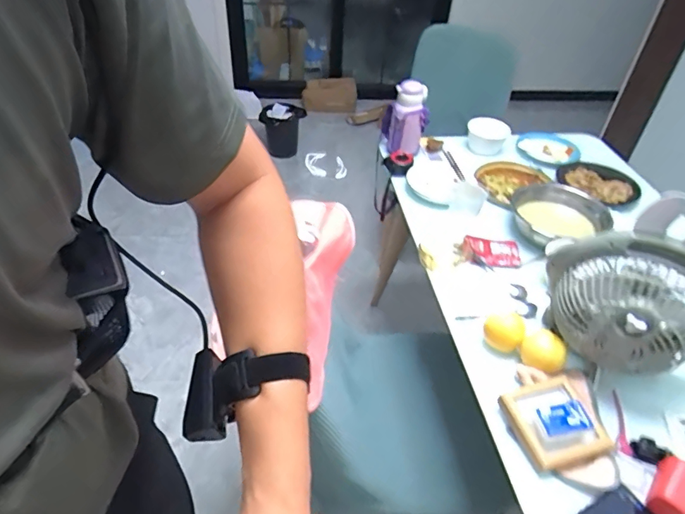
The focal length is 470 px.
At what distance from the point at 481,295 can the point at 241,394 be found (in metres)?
0.722

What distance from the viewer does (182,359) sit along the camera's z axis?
5.537 ft

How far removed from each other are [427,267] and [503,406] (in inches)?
13.17

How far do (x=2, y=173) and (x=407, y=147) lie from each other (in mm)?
1211

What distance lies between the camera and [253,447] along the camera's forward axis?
0.332 m

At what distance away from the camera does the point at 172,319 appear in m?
1.797

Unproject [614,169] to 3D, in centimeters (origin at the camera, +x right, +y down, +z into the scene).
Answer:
(76.5, -24.5, 136.6)

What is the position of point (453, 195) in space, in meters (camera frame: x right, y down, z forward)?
(0.259, -0.145, 1.123)

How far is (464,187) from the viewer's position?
3.620 ft

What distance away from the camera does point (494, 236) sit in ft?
3.662

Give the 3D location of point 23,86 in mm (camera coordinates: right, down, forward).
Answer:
(-139, -74, 199)

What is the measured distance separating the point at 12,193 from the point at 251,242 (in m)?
0.183

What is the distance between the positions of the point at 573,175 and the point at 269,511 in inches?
49.57

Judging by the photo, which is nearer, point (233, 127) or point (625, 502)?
point (233, 127)

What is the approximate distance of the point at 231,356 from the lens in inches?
14.41

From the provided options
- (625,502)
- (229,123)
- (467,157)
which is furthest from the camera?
(467,157)

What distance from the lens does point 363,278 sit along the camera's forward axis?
205.0 cm

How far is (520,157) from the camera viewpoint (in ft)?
4.469

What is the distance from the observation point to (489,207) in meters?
1.169

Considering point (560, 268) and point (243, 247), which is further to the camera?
point (560, 268)

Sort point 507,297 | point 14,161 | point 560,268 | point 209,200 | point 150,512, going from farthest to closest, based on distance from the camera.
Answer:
1. point 507,297
2. point 560,268
3. point 150,512
4. point 209,200
5. point 14,161

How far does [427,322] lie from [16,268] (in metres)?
1.658

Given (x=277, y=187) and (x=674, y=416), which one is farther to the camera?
(x=674, y=416)
